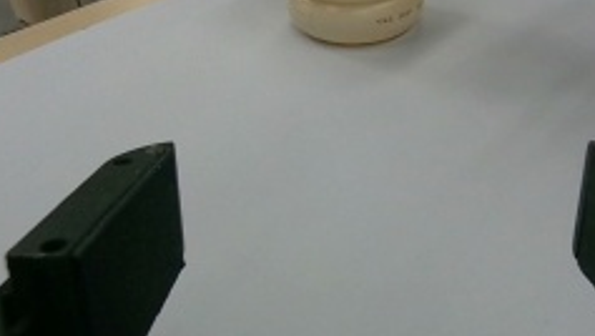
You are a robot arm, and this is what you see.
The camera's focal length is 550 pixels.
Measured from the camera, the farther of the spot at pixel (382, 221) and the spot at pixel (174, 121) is the spot at pixel (174, 121).
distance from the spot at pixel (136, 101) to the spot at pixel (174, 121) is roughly 3.9 cm
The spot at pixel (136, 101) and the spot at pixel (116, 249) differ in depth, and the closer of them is the spot at pixel (116, 249).
